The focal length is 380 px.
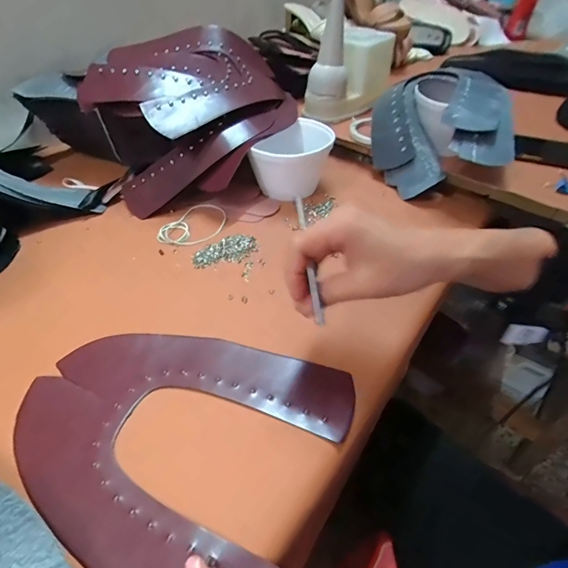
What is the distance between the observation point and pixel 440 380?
1.002m

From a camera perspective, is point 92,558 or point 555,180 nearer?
point 92,558

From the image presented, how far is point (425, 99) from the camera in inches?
21.01

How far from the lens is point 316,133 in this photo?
0.569 meters

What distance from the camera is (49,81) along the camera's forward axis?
538 millimetres

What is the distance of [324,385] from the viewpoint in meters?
0.337

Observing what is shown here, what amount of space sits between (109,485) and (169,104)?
0.439 metres

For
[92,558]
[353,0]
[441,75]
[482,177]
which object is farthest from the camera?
[353,0]

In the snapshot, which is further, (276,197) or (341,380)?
(276,197)

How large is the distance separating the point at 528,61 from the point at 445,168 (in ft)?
1.889

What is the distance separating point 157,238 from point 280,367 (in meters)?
0.253

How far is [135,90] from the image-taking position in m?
0.501

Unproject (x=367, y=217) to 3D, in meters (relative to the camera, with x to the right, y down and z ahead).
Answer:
(0.059, -0.047, 0.266)

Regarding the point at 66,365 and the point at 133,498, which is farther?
the point at 66,365

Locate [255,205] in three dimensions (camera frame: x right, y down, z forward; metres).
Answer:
(-0.040, -0.113, 0.542)

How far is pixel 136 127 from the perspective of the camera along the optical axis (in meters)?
0.536

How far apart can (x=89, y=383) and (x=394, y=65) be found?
95.4cm

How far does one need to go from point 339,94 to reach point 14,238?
546 millimetres

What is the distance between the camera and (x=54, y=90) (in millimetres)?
533

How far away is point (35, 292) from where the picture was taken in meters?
0.415

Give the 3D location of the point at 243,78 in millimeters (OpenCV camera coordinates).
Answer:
(-61, -306, 564)

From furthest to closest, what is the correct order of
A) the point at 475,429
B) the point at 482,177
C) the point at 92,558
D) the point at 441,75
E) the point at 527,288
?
the point at 475,429, the point at 441,75, the point at 482,177, the point at 527,288, the point at 92,558

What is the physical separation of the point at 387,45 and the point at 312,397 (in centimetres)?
70.7
